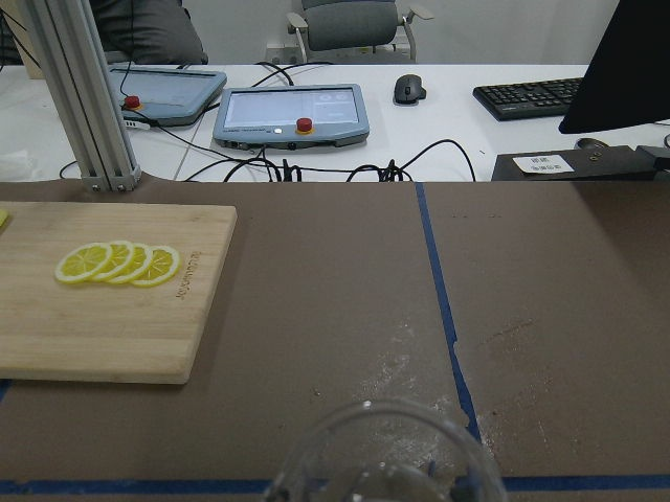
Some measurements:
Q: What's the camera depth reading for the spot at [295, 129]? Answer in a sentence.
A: From the look of it, the spot at [295, 129] is 36.0 inches from the camera.
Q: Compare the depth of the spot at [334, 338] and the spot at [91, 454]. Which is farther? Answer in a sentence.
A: Out of the spot at [334, 338] and the spot at [91, 454], the one further from the camera is the spot at [334, 338].
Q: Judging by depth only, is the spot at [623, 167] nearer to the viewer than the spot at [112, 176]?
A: Nope.
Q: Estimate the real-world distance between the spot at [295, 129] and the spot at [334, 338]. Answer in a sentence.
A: The real-world distance between the spot at [295, 129] and the spot at [334, 338] is approximately 22.0 inches.
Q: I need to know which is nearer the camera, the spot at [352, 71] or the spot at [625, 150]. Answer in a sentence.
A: Of the spot at [352, 71] and the spot at [625, 150], the lower depth value goes to the spot at [625, 150].
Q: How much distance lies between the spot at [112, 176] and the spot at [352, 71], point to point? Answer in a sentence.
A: Between the spot at [112, 176] and the spot at [352, 71], the distance is 29.8 inches.
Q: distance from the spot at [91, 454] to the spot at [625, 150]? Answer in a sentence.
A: A straight line from the spot at [91, 454] to the spot at [625, 150] would be 33.3 inches long.
